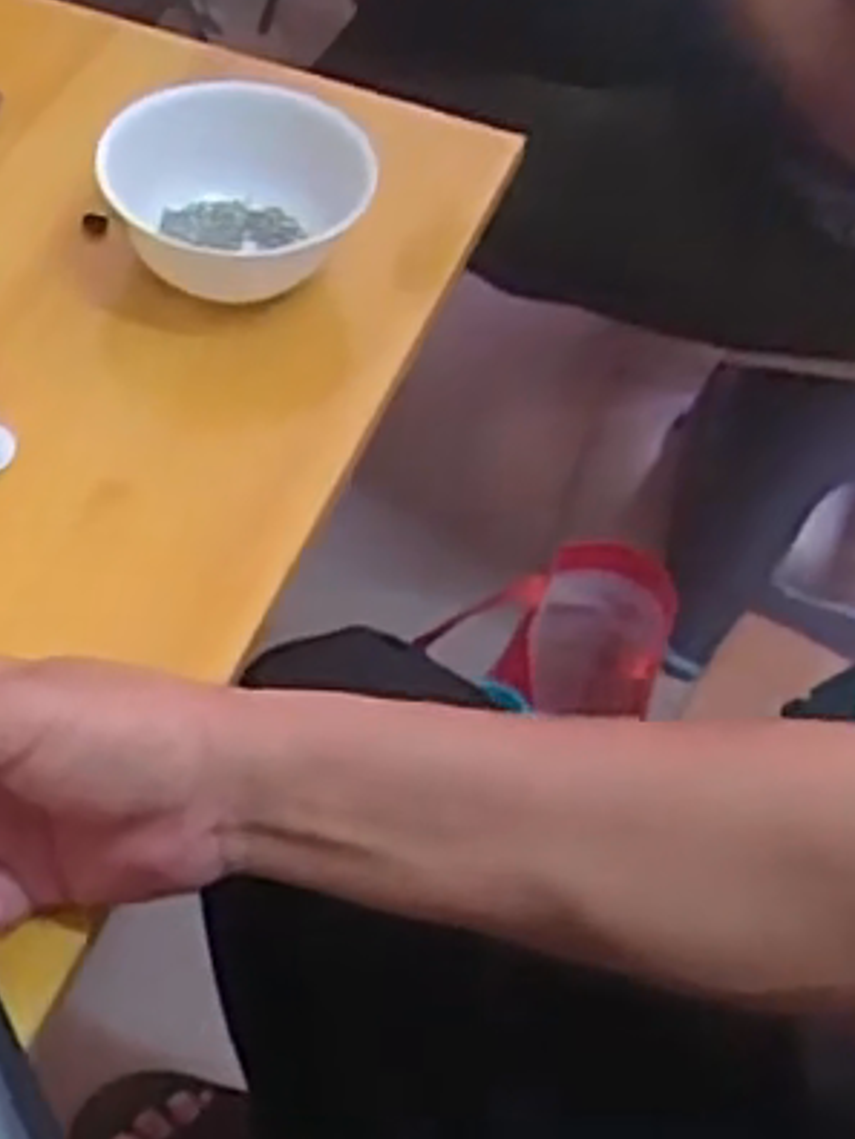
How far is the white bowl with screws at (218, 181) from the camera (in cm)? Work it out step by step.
Endpoints: (92, 175), (379, 175)
Physical size ~ 12.3 cm
Size in pixels = 379 - 92 = 287 px
Focal length ~ 1640 px
Depth = focal length * physical size / size in pixels = 1640 * 12.3 / 287 = 70.3 cm
